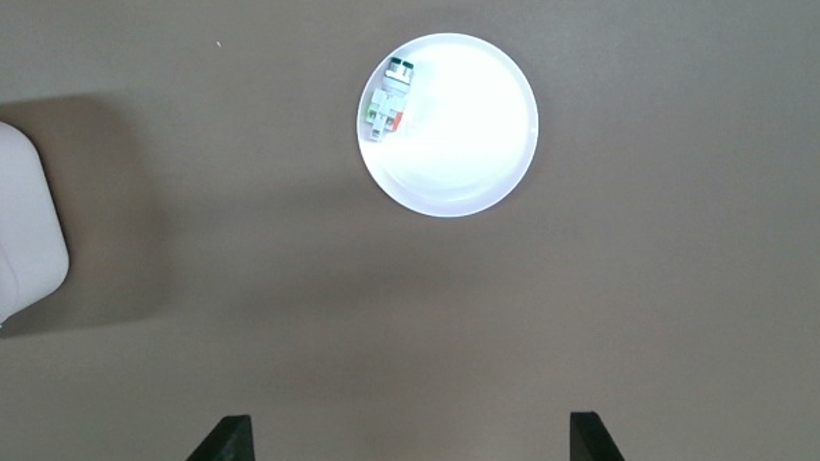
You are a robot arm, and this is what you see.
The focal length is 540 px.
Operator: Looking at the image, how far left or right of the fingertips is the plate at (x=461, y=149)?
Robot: Roughly 3.0 centimetres right.
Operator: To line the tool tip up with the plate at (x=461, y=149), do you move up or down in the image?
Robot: Camera frame says up.
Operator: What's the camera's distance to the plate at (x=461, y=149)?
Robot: Approximately 56.5 centimetres.
